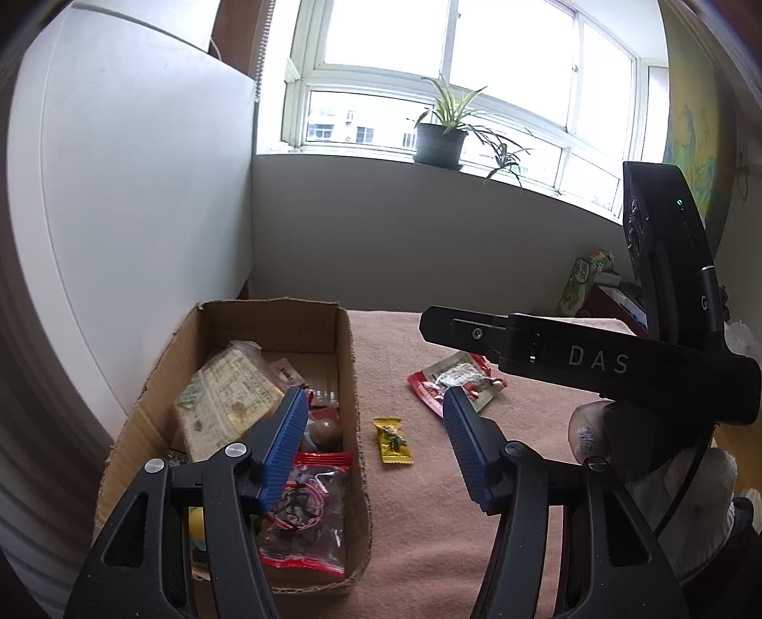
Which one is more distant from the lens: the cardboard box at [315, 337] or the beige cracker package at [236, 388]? The cardboard box.
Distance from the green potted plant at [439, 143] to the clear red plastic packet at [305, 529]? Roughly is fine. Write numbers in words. Eighty-two centimetres.
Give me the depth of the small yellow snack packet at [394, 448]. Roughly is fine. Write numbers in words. Twenty-three centimetres.
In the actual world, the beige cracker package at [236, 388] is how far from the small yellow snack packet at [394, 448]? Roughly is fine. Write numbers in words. Fourteen centimetres.
